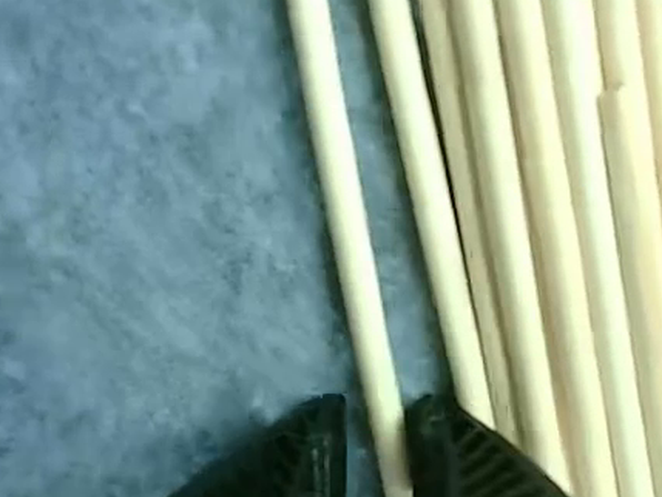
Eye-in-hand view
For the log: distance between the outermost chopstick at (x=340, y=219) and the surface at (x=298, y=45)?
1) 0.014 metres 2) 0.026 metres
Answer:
2) 0.026 metres
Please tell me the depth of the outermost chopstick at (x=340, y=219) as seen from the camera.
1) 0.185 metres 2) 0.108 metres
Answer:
2) 0.108 metres
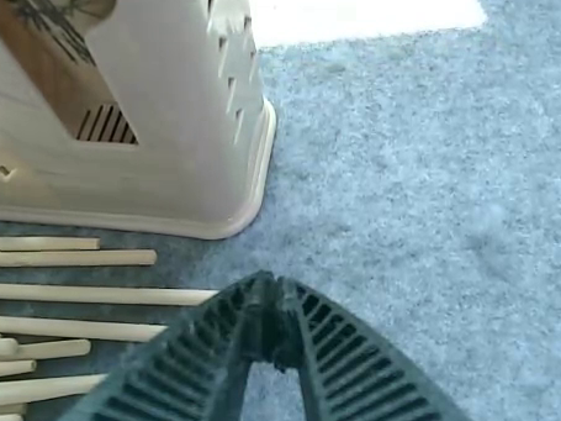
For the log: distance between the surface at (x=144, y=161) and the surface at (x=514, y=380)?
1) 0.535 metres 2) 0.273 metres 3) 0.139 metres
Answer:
3) 0.139 metres
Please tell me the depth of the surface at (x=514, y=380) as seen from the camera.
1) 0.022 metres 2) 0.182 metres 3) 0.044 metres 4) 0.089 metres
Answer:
2) 0.182 metres
